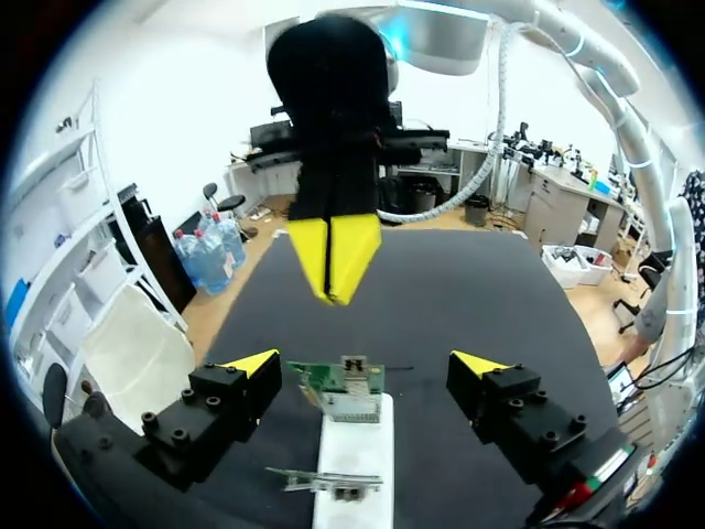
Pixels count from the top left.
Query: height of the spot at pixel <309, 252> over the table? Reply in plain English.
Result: It's 23.0cm up.
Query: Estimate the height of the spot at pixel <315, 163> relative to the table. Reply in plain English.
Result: It's 25.9cm up.
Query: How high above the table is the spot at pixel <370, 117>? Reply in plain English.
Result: It's 28.5cm up.
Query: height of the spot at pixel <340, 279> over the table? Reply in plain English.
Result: Its height is 22.2cm.
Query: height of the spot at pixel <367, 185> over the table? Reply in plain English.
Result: Its height is 25.1cm.
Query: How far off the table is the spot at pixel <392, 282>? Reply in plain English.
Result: Its height is 0.0cm.
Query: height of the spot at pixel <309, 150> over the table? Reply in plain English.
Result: Its height is 26.8cm.
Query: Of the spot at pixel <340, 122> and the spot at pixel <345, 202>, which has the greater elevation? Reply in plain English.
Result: The spot at pixel <340, 122> is higher.
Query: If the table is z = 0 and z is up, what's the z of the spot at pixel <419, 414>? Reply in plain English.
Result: It's 0.0cm up.
